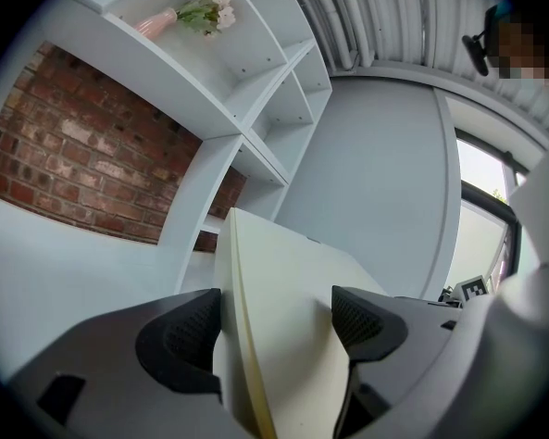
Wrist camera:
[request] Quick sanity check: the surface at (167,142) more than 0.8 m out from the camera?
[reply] No
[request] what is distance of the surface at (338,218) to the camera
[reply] 0.734 m
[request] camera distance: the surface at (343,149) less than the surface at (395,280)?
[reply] No
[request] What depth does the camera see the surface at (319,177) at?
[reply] 0.850 m
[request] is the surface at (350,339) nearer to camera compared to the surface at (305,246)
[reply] Yes
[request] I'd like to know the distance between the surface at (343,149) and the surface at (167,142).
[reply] 0.961 m
